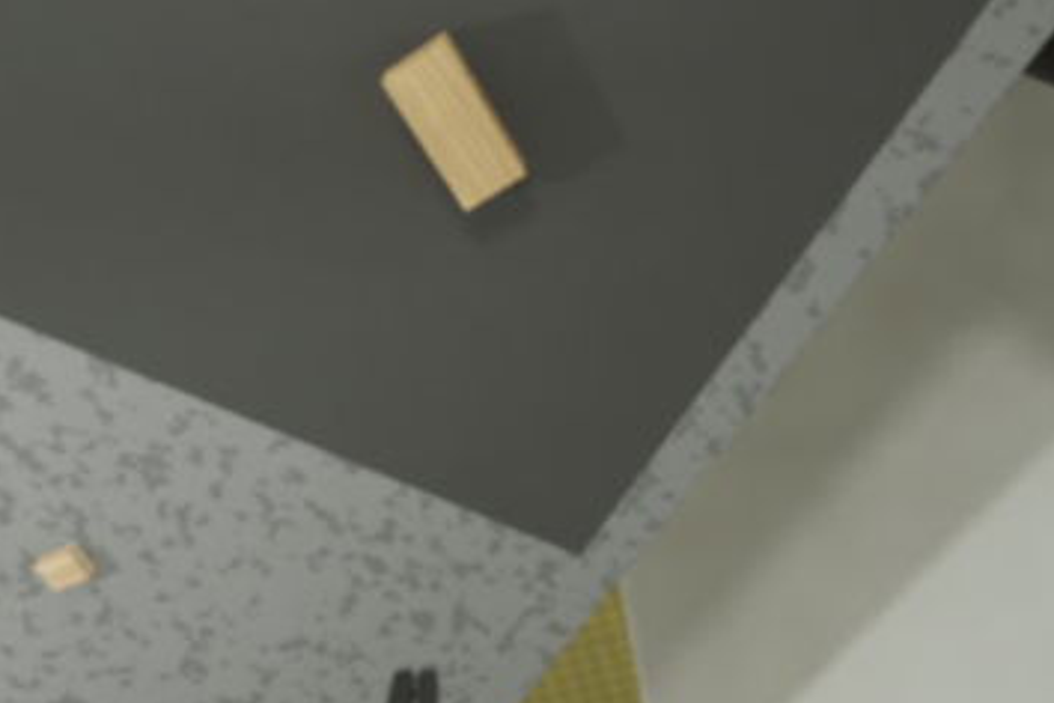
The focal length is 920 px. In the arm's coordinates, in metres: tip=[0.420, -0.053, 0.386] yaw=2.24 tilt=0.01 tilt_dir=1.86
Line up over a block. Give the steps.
Block: pixel (454, 120)
Spot straight below the gripper: (455, 166)
Gap right in the image ~ 0.000 m
Gap up in the image ~ 0.019 m
Image right, in the arm's axes = (cos(yaw), sin(yaw)) = (cos(2.24), sin(2.24)) = (-0.620, 0.784)
Image up, in the arm's axes = (-sin(yaw), cos(yaw)) = (-0.784, -0.620)
Move = gap right * image right + gap up * image up = 0.000 * (-0.620, 0.784) + 0.019 * (-0.784, -0.620) = (-0.015, -0.012) m
Target = tip + move = (0.420, -0.053) + (-0.015, -0.012) = (0.405, -0.065) m
Length of the move = sqrt((-0.015)**2 + (-0.012)**2) = 0.019 m
Lined up before moving (within 0.02 m)? 0.019 < 0.02, so yes
